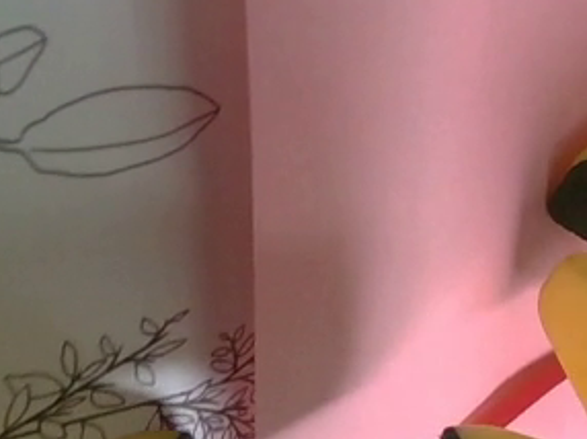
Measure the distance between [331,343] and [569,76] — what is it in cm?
5.6

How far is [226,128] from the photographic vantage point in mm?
82

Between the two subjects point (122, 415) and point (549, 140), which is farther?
point (549, 140)

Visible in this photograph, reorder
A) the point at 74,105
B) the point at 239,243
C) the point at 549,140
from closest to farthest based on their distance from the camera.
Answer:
the point at 74,105 → the point at 239,243 → the point at 549,140

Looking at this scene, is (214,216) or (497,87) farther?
(497,87)

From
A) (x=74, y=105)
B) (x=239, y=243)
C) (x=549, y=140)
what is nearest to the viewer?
(x=74, y=105)

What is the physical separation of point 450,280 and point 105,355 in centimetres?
5.5

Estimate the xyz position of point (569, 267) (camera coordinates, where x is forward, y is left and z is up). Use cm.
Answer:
(11.6, -4.0, -0.7)

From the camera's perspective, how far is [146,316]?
8.4 cm

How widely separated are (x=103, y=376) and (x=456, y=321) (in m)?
0.06

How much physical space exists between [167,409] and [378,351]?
3.3cm

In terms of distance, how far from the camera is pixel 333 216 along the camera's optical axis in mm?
95

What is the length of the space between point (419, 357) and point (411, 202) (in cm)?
2.7

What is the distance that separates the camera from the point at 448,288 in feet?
0.39

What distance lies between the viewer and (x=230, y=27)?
0.08 m

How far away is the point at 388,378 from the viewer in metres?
0.12

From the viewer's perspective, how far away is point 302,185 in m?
0.09

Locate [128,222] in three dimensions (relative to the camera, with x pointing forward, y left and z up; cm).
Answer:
(7.8, 1.6, 0.0)

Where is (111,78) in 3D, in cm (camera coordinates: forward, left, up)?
(7.1, 1.6, 1.3)

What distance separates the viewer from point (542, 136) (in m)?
0.12

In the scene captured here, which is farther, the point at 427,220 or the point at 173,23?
the point at 427,220

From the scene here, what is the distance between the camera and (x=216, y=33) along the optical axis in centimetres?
7.7
